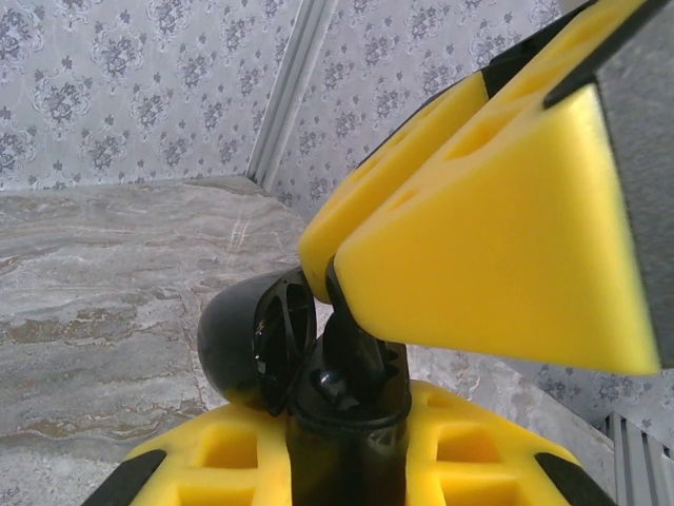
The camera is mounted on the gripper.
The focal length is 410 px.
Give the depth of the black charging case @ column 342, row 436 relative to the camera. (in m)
Its depth is about 0.059 m.
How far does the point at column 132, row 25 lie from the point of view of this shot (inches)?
Looks like 19.8 in.
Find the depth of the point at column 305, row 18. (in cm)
The camera is 70.8 cm from the point at column 305, row 18.
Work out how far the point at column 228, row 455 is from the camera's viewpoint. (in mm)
About 68 mm.
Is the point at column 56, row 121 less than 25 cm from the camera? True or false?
false
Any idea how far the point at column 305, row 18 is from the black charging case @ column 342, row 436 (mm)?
782 mm
